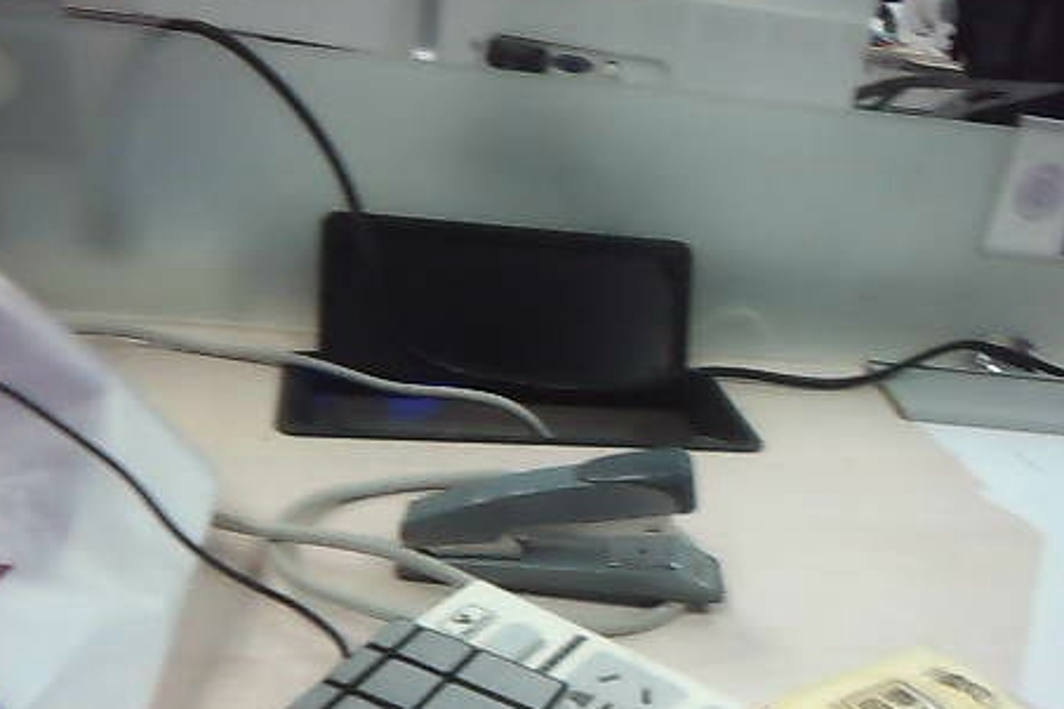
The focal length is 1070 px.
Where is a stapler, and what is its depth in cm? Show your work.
Pixel: (580, 528)
Opposite edges: (401, 526), (667, 526)
Span in pixels = 667 - 401 = 266 px
Physical span: about 10.7 cm
Depth = focal length * physical span / span in pixels = 1070 * 10.7 / 266 = 43.0 cm
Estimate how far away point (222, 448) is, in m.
0.513
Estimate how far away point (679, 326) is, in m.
0.667
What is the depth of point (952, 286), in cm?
73.2
